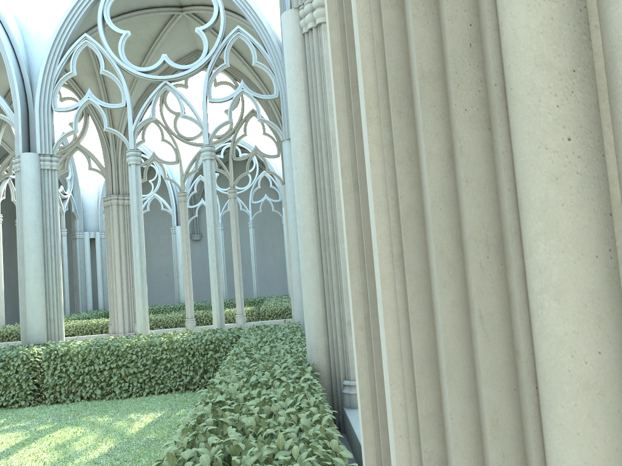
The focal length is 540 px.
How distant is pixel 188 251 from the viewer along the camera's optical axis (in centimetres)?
1383

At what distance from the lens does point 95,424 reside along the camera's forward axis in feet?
21.6

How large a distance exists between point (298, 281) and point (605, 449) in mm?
8557

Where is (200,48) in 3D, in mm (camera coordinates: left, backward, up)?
(2897, -14075, 4817)

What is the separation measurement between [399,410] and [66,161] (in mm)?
14672

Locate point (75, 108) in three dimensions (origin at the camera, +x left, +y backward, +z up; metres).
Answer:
(4.07, -9.31, 2.16)

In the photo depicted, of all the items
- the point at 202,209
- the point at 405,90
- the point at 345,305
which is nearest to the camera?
the point at 405,90

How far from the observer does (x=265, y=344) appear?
659 centimetres

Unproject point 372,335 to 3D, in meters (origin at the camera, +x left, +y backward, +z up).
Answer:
(-0.15, -1.28, -0.24)

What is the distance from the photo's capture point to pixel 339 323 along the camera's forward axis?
4.48 m

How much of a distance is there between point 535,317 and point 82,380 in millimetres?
8510

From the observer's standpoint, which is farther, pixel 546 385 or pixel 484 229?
pixel 484 229

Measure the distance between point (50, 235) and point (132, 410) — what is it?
3.65 m

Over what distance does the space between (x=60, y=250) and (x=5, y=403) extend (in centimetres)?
257

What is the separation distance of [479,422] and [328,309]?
3778mm

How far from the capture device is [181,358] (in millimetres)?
8032

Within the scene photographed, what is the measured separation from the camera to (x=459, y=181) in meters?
0.83

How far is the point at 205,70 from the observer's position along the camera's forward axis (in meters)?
14.3

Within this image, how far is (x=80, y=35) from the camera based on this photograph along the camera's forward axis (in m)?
10.1

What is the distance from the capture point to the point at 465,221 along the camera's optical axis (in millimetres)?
819

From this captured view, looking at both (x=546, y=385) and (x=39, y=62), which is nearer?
(x=546, y=385)

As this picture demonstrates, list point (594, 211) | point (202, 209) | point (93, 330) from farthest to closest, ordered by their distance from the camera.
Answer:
point (202, 209), point (93, 330), point (594, 211)
